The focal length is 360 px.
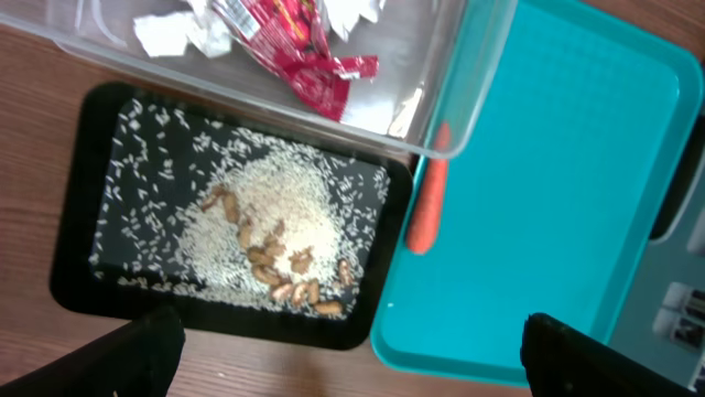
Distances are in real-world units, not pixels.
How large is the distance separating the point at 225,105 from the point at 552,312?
42.7 centimetres

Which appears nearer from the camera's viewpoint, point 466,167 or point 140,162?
point 140,162

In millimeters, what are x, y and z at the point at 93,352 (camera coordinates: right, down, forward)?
(-49, 29, 66)

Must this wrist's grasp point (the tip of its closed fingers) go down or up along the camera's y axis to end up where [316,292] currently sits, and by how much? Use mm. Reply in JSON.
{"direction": "down", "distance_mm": 60}

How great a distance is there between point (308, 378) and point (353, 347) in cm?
6.2

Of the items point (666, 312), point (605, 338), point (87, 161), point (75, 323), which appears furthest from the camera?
point (605, 338)

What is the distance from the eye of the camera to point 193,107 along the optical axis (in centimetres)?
30.9

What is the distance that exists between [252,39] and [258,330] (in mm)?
261

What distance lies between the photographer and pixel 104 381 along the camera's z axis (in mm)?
67

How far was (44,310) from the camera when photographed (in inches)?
12.39

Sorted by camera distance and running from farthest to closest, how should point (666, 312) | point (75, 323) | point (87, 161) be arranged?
point (666, 312)
point (75, 323)
point (87, 161)

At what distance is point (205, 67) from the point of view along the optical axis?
0.297 meters

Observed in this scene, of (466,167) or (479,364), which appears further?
(479,364)

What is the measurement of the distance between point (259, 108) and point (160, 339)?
264mm

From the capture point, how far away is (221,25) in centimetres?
25.5

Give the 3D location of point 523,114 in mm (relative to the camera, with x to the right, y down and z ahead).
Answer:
(178, -89, 373)

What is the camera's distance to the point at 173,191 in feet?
1.042

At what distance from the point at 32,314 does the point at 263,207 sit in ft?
0.732

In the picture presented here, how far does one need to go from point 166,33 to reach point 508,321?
0.446 m

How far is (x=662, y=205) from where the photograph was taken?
0.412 metres

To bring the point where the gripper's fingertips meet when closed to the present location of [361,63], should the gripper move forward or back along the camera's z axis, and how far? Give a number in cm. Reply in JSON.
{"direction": "forward", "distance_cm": 18.0}

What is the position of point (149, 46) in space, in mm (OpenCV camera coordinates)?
(-161, -120, 279)

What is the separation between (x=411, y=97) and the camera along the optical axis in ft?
1.128

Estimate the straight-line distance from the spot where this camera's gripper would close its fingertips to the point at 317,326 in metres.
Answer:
0.287

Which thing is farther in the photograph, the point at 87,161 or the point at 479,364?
the point at 479,364

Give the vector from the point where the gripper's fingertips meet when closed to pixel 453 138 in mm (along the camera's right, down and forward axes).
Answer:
(77, -80, 179)

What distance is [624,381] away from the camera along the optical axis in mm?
61
